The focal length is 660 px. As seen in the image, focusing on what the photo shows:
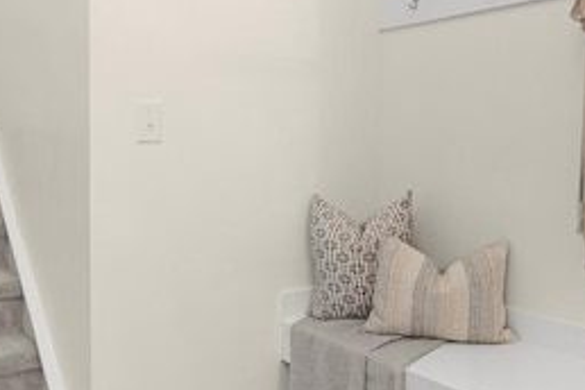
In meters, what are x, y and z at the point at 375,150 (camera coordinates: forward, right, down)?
(2.64, 0.34, -0.18)

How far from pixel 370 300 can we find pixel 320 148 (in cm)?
58

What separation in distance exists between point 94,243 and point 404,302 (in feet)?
3.17

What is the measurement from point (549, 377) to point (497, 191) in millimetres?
637

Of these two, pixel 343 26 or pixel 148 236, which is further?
pixel 343 26

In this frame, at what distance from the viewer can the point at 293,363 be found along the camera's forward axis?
2294 mm

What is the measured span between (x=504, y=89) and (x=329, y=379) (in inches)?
43.2

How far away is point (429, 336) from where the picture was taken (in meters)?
2.12

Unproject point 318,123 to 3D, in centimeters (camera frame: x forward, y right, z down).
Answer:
(243, 10, -27)

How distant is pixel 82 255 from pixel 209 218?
1.32 ft

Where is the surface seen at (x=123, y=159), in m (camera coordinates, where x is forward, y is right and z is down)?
(2.00, -0.50, -0.11)

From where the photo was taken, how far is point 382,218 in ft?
7.77

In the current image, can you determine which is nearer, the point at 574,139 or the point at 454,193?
the point at 574,139

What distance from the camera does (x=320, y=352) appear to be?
2178 mm

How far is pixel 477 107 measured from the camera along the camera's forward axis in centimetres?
223

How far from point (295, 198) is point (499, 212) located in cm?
71

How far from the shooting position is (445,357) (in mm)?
1979

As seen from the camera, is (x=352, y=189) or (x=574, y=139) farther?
(x=352, y=189)

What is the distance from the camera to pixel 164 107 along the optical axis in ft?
6.77

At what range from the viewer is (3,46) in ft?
8.99

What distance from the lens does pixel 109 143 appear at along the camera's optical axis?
198 centimetres
